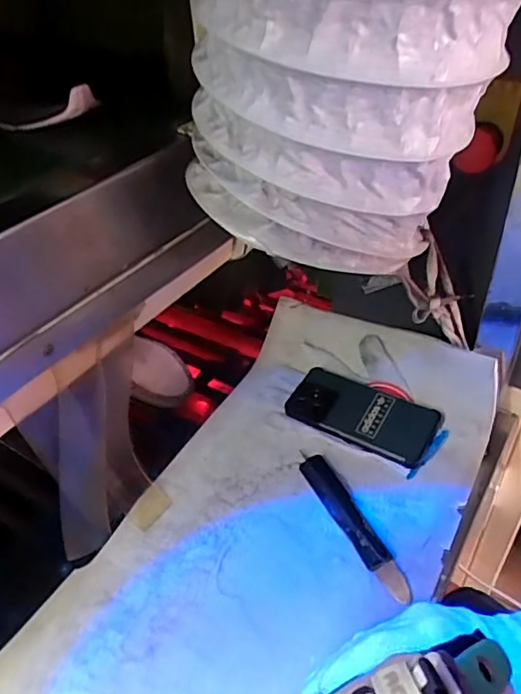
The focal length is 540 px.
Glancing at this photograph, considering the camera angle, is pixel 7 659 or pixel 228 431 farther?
pixel 228 431

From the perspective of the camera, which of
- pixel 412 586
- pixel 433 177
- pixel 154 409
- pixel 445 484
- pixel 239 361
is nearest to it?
pixel 433 177

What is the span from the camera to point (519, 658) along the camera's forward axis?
393mm

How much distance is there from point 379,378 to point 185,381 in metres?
0.259

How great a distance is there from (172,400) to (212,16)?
0.482 meters

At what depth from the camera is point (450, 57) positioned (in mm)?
314

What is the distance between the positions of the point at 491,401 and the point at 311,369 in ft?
0.697

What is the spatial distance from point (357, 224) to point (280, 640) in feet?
1.160

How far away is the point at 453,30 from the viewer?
0.993ft

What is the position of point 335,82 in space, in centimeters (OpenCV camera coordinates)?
(4.4, -15.6, 32.0)

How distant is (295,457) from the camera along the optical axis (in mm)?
604

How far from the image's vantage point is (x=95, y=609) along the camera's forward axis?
49.2cm

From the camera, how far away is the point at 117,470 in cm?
54.5

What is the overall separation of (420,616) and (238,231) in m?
0.319

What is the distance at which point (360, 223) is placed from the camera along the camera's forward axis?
1.337 feet

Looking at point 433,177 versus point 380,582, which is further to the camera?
point 380,582

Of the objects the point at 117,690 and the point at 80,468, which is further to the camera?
the point at 80,468

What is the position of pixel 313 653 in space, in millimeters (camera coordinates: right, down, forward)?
(44, 257, 455)

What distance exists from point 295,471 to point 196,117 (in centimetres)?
37.0

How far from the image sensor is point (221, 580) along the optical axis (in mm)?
509

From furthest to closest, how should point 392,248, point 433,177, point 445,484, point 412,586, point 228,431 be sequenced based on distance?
point 228,431, point 445,484, point 412,586, point 392,248, point 433,177

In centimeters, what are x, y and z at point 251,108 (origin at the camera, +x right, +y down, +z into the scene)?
(-0.6, -15.4, 35.0)

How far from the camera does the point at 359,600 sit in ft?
1.580
